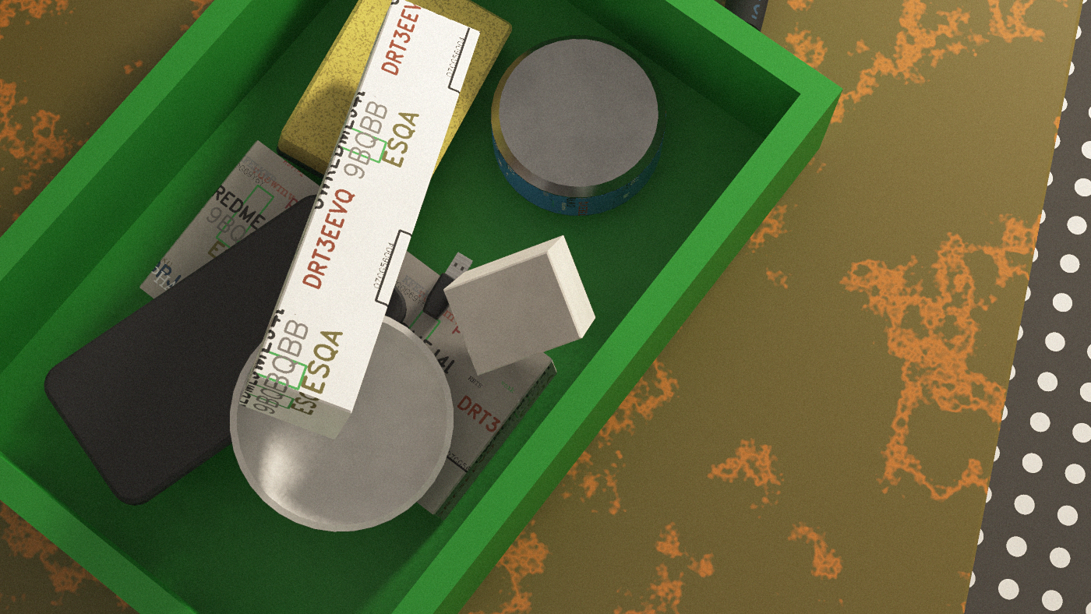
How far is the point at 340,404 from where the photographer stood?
728 millimetres

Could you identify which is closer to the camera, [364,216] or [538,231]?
[364,216]

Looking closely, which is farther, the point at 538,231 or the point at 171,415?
the point at 538,231

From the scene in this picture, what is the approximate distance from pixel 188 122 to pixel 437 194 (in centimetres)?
12.6

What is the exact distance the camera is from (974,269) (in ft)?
2.882

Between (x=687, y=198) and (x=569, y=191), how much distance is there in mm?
68

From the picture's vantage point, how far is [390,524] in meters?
0.840

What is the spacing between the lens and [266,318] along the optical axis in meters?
0.813

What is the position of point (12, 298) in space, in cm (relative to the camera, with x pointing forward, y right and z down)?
(82.1, -24.5, -0.4)

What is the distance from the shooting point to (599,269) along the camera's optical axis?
2.873 ft

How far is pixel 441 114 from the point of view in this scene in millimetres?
801

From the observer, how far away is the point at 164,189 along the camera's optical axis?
0.888 metres

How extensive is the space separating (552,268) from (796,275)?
0.560 ft

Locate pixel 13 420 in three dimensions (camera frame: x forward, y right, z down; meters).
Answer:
(0.855, -0.255, 0.054)

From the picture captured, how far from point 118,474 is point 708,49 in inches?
13.30

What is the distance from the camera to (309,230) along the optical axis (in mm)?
756
